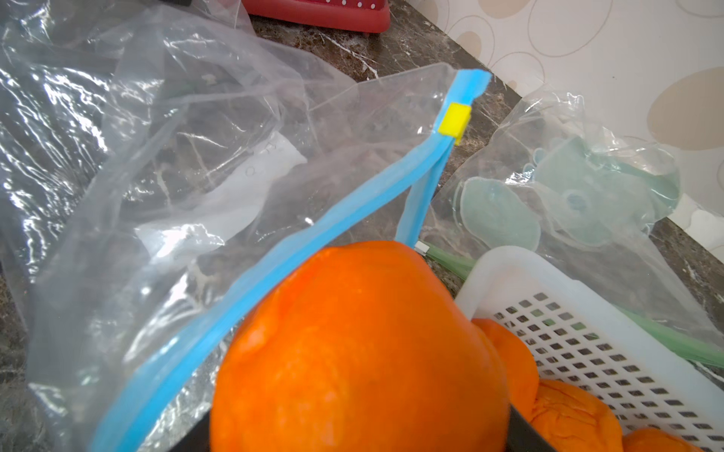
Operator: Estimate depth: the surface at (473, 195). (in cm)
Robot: 32.1 centimetres
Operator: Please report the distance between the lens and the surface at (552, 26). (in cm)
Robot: 40.9 centimetres
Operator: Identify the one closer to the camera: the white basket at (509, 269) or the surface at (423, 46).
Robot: the white basket at (509, 269)
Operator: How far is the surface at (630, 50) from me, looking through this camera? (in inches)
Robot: 14.4 inches
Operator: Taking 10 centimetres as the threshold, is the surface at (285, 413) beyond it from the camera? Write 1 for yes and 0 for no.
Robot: 0
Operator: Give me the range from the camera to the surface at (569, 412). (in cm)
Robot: 17.9 centimetres
